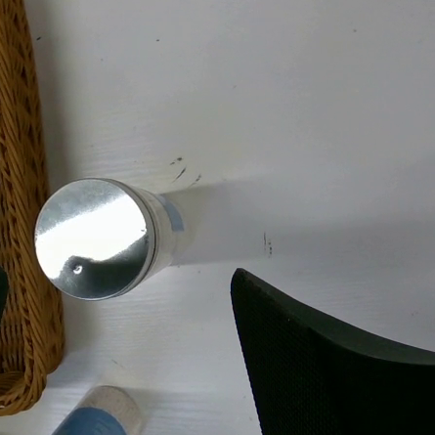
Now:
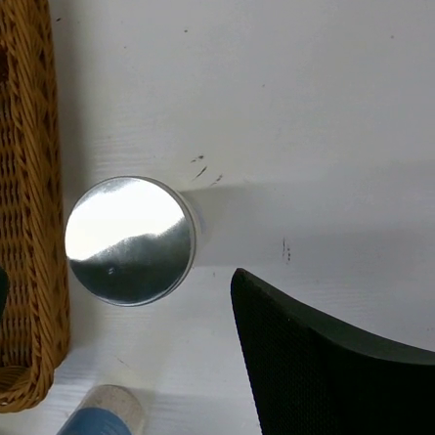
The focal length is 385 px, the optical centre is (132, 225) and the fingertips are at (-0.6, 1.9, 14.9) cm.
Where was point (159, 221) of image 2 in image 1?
[120, 220]
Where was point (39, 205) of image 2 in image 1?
[24, 215]
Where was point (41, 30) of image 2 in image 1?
[22, 50]
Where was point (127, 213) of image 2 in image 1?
[89, 214]
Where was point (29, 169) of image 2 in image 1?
[13, 181]
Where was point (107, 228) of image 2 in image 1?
[74, 231]
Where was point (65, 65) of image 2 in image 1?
[47, 81]
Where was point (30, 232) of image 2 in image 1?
[17, 240]
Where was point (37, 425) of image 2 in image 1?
[38, 429]
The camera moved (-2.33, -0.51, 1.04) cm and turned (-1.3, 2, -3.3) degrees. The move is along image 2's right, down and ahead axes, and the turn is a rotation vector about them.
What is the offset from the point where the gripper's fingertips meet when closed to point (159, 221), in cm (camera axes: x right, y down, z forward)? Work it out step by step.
Match in image 1: (120, 220)
Lens distortion: small
Corrected for the turn = (120, 220) rotated by (1.3, -2, 3.3) degrees = (107, 210)
Parallax in x = 107 - 159 = -52 px
Pixels from centre = 107 - 132 = -25 px
Depth = (focal length * move right - pixels from centre * move ahead) / parallax = (385 * (-2.33) - (-25) * 1.04) / (-52) = (-897.05 - (-26)) / (-52) = -871.05 / (-52) = 16.8 cm
Right of the camera = (x - centre x) * depth / focal length = (159 - 132) * 16.8 / 385 = 1.2 cm
Down from the camera = (y - centre y) * depth / focal length = (221 - 225) * 16.8 / 385 = -0.2 cm
Offset = (right, down, depth) - fingertips = (1.2, -0.2, 16.8) - (-0.6, 1.9, 14.9) = (1.8, -2.1, 1.9) cm
If I closed now, would that point be between the fingertips? no
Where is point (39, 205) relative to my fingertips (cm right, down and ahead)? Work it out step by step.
Match in image 1: (24, 215)
Lens distortion: small
Corrected for the turn = (24, 215) rotated by (1.3, -2, 3.3) degrees = (10, 199)
Parallax in x = 10 - 39 = -29 px
Pixels from centre = 10 - 132 = -122 px
Depth = (focal length * move right - pixels from centre * move ahead) / parallax = (385 * (-2.33) - (-122) * 1.04) / (-29) = (-897.05 - (-126.88)) / (-29) = -770.17 / (-29) = 26.6 cm
Right of the camera = (x - centre x) * depth / focal length = (39 - 132) * 26.6 / 385 = -6.4 cm
Down from the camera = (y - centre y) * depth / focal length = (205 - 225) * 26.6 / 385 = -1.4 cm
Offset = (right, down, depth) - fingertips = (-6.4, -1.4, 26.6) - (-0.6, 1.9, 14.9) = (-5.8, -3.3, 11.7) cm
If I closed now, would that point be between the fingertips? no
